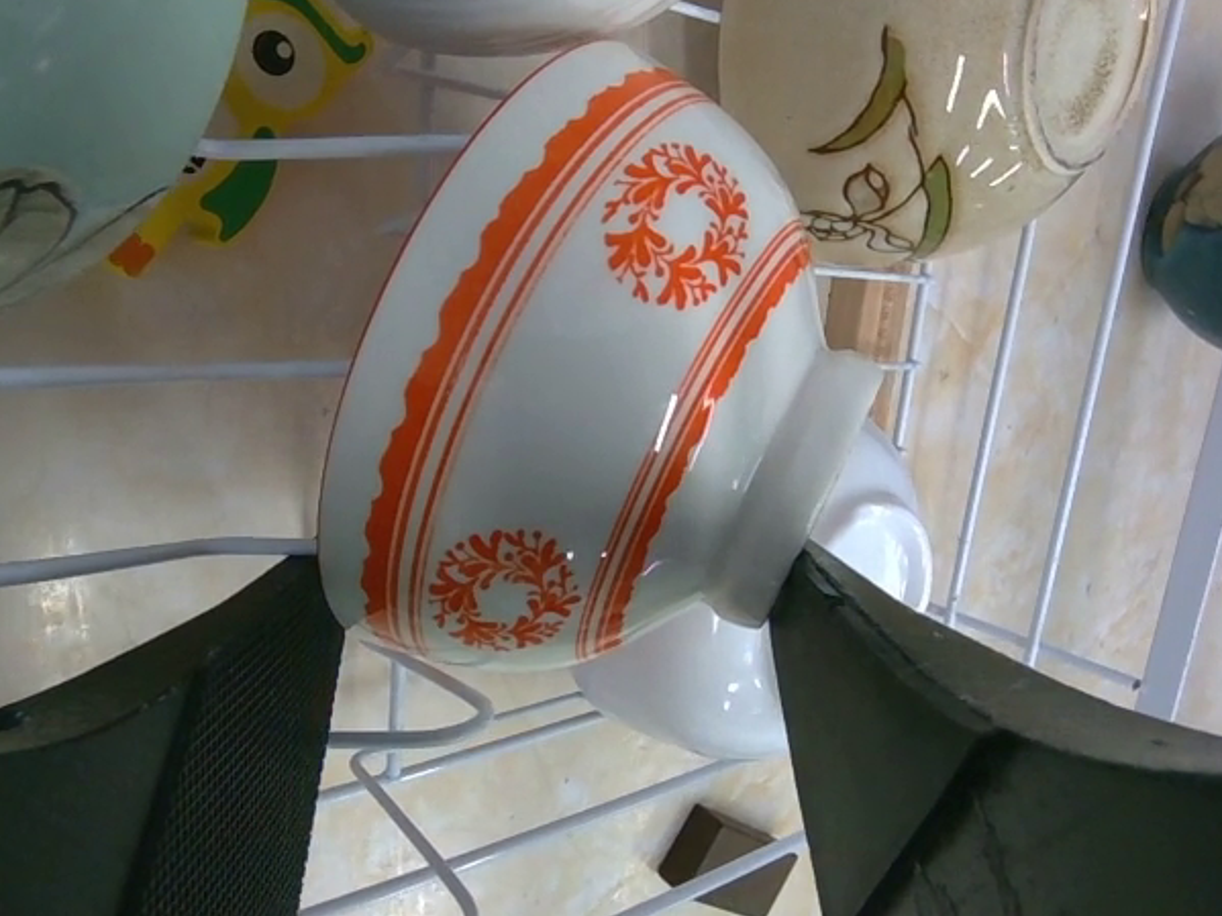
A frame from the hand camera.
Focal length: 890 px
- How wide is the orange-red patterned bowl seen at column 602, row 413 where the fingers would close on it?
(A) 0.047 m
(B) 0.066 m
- (B)
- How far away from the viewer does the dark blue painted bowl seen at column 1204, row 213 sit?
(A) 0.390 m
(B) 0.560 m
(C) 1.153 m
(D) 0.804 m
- (A)
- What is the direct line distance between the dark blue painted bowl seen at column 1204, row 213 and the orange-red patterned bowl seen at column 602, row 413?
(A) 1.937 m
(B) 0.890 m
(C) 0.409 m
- (C)
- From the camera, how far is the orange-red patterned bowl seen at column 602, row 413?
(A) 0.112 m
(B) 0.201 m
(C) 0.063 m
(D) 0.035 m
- (A)
